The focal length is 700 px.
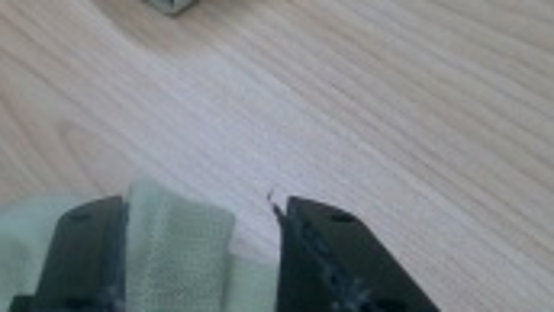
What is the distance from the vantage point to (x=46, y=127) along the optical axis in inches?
7.32

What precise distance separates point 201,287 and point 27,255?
0.040m

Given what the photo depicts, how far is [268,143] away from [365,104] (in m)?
0.030

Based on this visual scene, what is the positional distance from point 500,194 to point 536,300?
0.095 ft

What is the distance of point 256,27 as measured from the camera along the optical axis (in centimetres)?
21.4

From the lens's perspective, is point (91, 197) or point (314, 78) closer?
point (91, 197)

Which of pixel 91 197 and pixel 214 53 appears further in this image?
pixel 214 53

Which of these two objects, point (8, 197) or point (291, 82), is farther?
point (291, 82)

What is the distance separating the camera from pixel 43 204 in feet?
0.530

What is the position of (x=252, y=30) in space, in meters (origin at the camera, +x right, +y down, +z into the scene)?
(-0.008, -0.037, 0.214)

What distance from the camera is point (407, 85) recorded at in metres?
0.207

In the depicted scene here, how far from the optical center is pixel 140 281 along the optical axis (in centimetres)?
13.7

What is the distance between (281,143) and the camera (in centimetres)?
19.1

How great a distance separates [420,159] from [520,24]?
6.0 centimetres

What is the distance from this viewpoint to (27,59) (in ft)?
0.652

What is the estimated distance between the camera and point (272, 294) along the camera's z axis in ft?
0.525

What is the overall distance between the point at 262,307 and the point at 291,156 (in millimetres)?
47

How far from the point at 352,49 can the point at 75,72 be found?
8.0 cm

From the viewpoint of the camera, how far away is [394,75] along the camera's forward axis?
209 mm

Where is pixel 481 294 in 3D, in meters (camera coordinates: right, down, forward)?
(0.046, 0.032, 0.172)

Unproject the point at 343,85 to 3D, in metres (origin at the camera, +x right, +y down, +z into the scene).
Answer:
(0.017, -0.019, 0.205)
